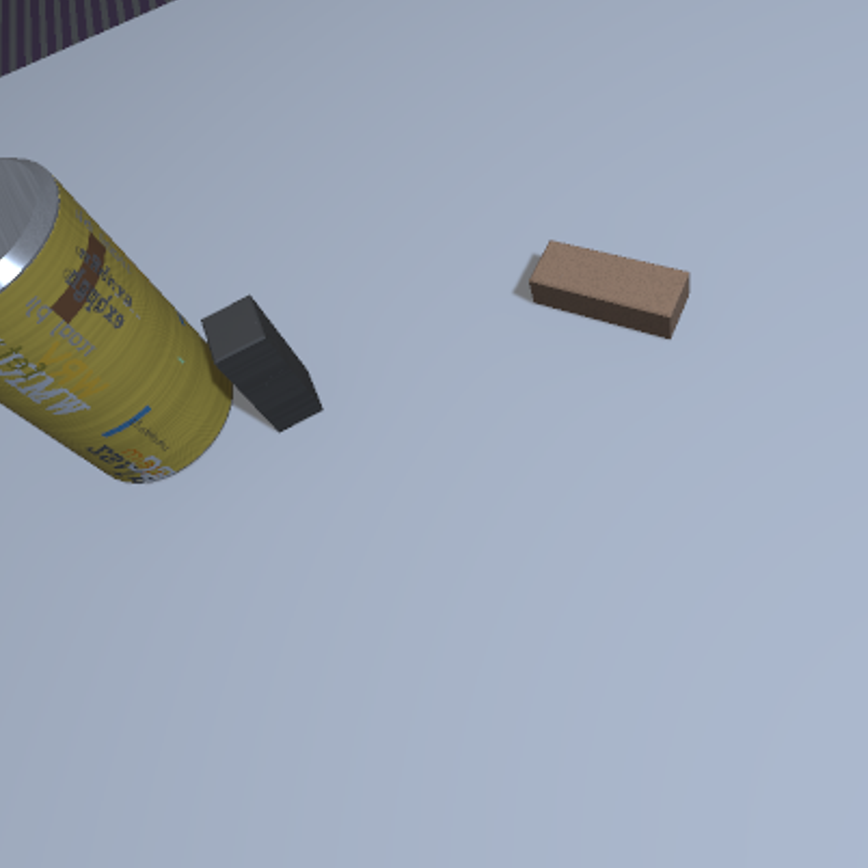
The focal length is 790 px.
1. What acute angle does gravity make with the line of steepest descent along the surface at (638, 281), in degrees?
90
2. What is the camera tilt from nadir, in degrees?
30
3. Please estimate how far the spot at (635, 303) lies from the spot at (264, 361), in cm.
13.6
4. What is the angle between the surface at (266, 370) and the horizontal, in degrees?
90
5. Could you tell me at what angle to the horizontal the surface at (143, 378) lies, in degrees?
90
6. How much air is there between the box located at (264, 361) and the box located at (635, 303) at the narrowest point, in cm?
9.5
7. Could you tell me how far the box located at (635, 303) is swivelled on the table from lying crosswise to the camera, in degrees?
28
